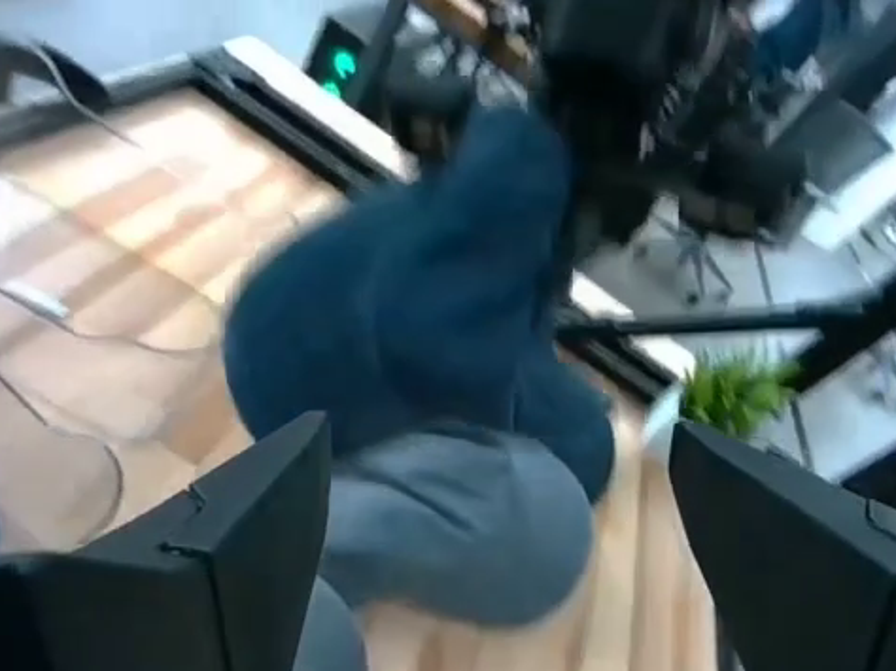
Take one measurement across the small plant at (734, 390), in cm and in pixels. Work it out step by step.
Physical size ≈ 9.0 cm
Edges: (691, 374), (779, 407)
Size in pixels = √((779 - 691)² + (407 - 374)²) = 94 px
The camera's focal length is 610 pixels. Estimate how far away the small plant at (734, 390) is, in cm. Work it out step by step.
Depth = focal length × physical size / size in pixels = 610 × 9.0 / 94 = 58.4 cm
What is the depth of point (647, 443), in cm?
68.6
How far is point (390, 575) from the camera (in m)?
0.39
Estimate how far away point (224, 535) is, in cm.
6.3
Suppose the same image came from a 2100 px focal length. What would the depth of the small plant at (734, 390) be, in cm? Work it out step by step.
Depth = focal length × physical size / size in pixels = 2100 × 9.0 / 94 = 201.1 cm
